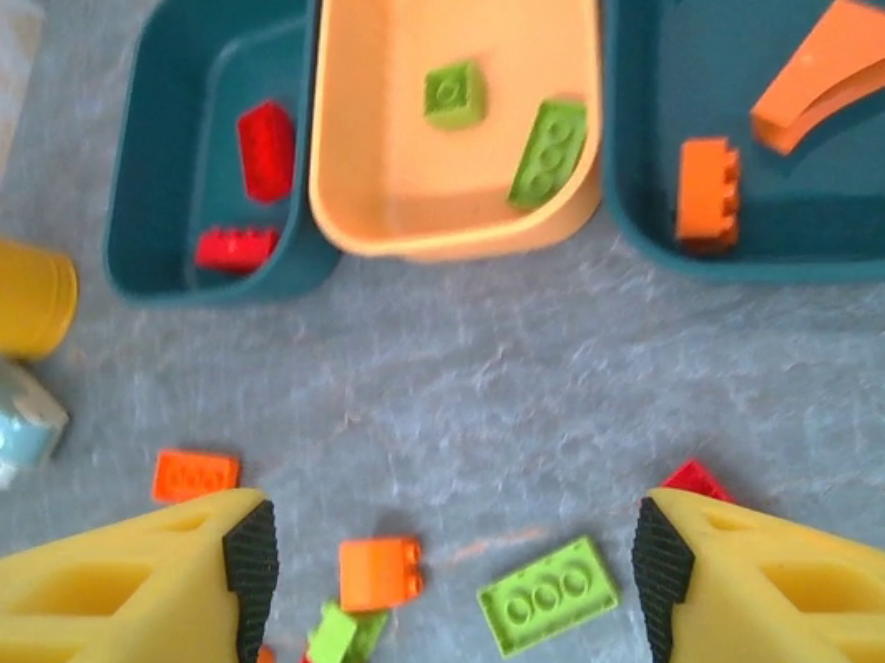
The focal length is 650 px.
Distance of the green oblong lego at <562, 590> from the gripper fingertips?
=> 24.6cm
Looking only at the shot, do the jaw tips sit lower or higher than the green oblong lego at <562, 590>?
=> higher
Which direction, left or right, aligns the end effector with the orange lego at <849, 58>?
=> right
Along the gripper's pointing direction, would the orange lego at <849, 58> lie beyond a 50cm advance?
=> nope
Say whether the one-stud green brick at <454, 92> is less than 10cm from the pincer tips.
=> nope
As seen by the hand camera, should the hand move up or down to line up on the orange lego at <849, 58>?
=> up
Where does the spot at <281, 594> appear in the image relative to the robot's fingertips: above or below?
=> below
